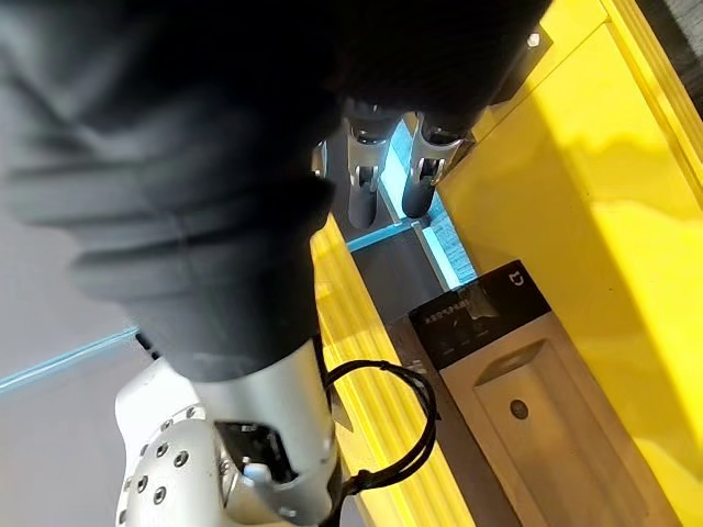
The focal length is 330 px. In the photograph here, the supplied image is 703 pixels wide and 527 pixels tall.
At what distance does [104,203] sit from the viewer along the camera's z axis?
5.3 centimetres

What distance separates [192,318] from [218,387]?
0.025 m

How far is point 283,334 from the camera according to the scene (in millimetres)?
82

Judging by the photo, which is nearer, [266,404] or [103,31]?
[103,31]

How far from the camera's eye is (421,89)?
0.233ft

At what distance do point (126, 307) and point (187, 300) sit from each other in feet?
0.043

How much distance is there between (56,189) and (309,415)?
8.5cm

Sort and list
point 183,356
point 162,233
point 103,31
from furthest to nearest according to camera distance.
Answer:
point 183,356, point 162,233, point 103,31

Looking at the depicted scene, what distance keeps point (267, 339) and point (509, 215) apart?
0.654m

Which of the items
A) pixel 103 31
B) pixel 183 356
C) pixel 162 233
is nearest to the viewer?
pixel 103 31

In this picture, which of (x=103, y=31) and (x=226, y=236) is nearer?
(x=103, y=31)

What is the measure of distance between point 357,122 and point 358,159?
0.026 m

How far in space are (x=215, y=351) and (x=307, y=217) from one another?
0.040 m

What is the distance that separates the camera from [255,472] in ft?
0.342

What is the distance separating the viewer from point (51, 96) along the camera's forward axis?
0.042 m

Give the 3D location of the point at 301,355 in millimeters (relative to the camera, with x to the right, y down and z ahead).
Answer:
(-11, 21, 91)

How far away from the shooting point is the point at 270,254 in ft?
0.220

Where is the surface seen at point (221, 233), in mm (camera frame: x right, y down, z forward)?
(-21, -8, 60)

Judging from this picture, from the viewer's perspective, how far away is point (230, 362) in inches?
3.25

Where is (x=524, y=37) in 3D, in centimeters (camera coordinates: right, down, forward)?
(3.7, -4.8, 6.7)

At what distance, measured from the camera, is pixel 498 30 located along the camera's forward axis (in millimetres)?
64

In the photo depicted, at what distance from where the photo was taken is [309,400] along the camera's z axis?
102 mm

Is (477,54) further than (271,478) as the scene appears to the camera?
No
